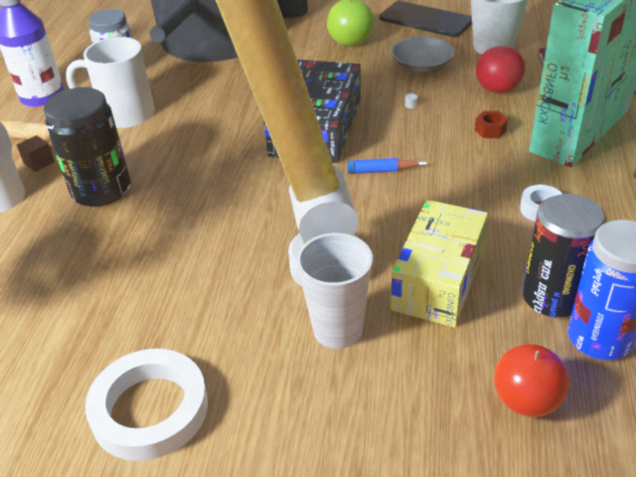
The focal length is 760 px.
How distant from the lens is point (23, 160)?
105.3cm

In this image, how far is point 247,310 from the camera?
83.1 centimetres

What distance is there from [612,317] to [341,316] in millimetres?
256

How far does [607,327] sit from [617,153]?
373mm

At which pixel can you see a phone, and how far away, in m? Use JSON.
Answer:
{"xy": [426, 18], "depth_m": 1.311}

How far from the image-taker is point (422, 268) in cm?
78.0

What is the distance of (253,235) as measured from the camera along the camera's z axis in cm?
92.4

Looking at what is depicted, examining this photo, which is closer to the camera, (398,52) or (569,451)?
(569,451)

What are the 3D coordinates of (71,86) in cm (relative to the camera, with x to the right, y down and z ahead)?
(-36.2, -22.2, 110.9)

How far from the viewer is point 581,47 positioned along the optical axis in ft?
2.912

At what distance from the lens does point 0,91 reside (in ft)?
3.977

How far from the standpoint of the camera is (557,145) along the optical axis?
98.5cm

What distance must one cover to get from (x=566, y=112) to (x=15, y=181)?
0.710 meters

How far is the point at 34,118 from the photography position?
1147 millimetres

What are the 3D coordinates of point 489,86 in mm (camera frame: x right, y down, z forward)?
(252, -223, 1112)

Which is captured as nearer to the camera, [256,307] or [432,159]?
[256,307]

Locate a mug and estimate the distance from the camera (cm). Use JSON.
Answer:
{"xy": [118, 79], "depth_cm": 106.4}

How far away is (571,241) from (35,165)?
713 millimetres

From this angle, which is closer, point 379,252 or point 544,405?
point 544,405
